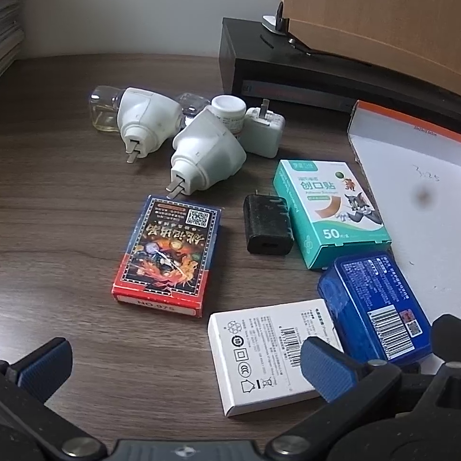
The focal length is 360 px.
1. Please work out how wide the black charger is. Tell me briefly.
1.4 inches or so.
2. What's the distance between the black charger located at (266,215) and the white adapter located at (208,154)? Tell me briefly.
roughly 2.7 inches
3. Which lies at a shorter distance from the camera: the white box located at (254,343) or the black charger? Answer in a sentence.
That's the white box.
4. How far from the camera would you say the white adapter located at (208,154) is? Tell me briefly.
Roughly 10.9 inches.
